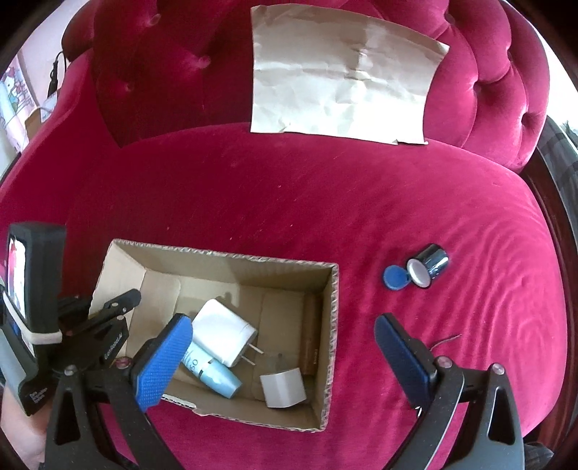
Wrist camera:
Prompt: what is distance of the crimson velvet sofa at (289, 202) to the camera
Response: approx. 10.3 inches

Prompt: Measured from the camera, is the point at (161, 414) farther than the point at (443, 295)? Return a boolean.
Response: false

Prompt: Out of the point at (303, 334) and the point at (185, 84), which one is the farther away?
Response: the point at (185, 84)

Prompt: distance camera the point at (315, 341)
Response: approx. 7.1 inches

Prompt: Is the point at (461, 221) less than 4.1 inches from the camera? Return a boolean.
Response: false

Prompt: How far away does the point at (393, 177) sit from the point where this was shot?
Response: approx. 10.8 inches

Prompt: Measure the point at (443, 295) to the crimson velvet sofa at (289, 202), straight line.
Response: approx. 8.4 inches

